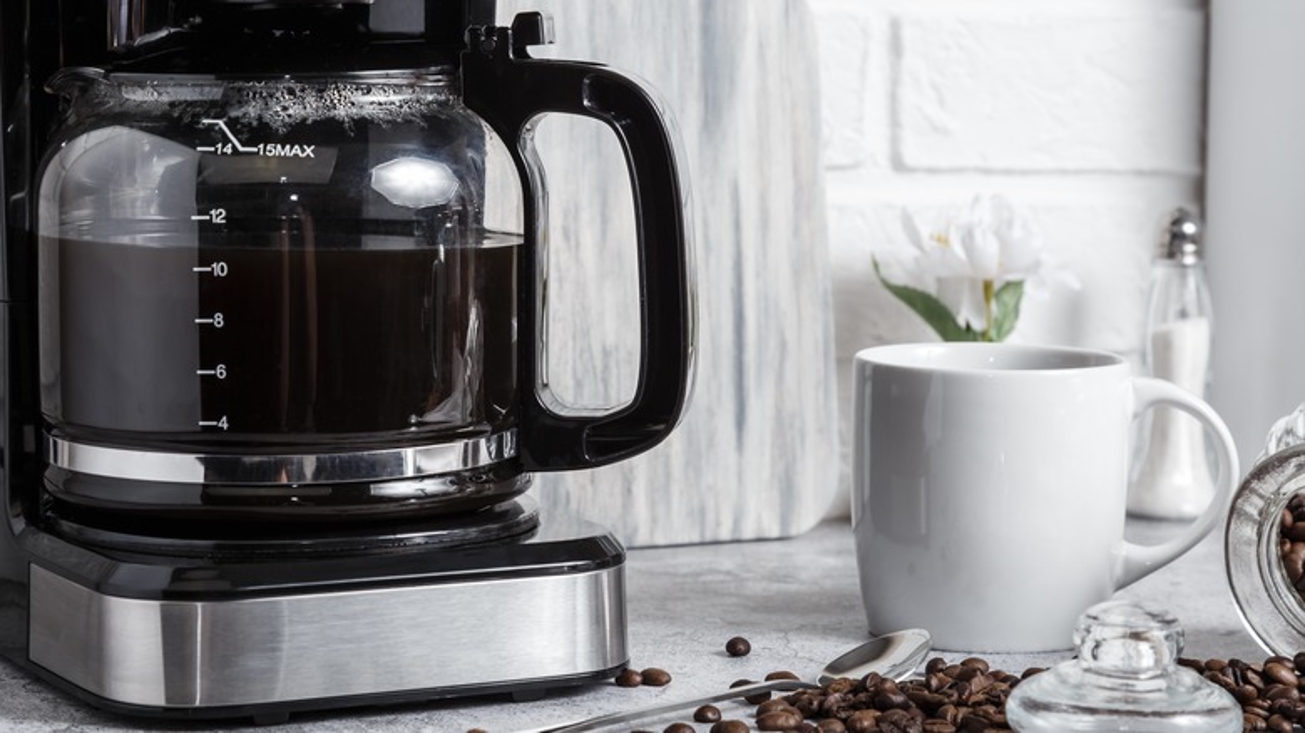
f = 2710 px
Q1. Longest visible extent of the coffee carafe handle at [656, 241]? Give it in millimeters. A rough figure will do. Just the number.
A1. 131

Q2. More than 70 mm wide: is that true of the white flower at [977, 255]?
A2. No

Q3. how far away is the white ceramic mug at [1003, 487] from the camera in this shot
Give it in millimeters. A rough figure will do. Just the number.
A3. 837

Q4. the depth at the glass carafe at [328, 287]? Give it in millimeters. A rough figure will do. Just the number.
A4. 767

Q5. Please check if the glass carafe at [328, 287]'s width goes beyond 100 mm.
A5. Yes

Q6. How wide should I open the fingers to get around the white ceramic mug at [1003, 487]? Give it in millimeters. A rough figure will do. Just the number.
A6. 120

